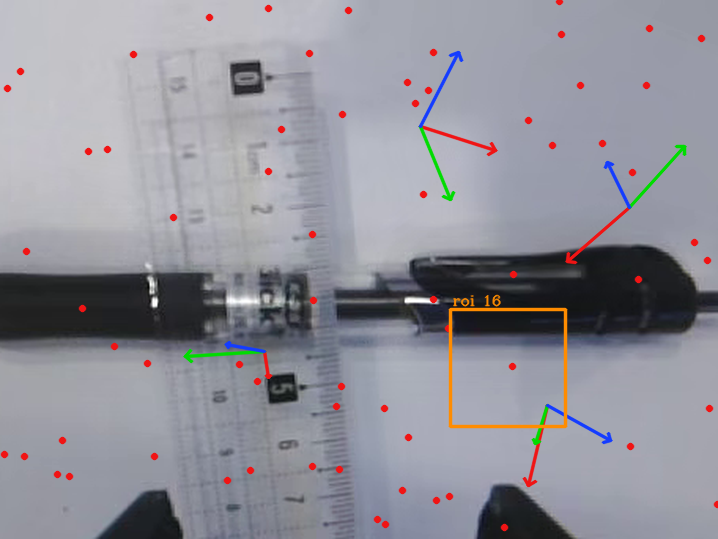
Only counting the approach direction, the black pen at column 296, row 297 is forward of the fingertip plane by 21 mm.
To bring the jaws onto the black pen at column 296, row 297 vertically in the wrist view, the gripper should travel 28 mm up.
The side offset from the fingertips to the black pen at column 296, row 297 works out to 4 mm left.
